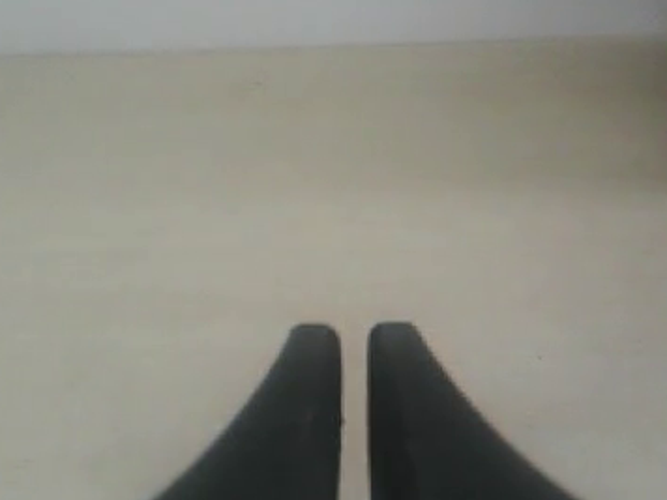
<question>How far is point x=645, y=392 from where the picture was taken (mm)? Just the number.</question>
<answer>378</answer>
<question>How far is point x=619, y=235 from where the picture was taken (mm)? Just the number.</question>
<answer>467</answer>
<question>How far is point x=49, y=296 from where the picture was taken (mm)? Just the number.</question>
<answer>452</answer>
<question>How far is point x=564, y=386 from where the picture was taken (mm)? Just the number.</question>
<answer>383</answer>
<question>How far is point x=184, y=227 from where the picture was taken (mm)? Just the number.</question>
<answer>493</answer>
